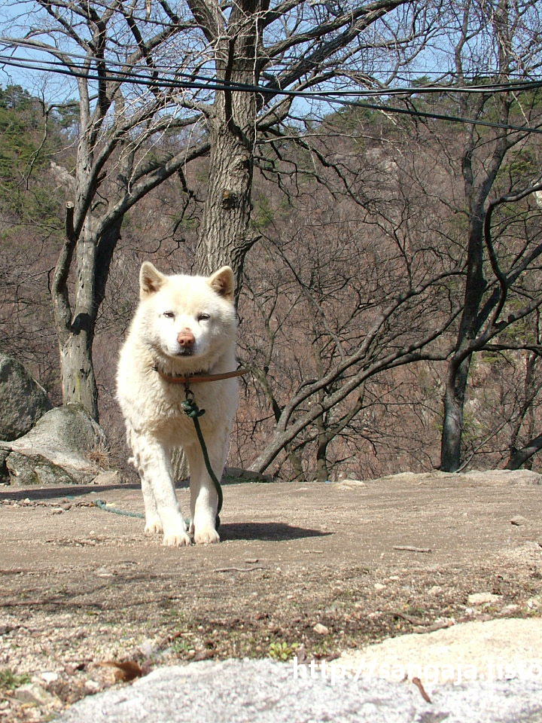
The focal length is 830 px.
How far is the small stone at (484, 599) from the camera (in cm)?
327.7
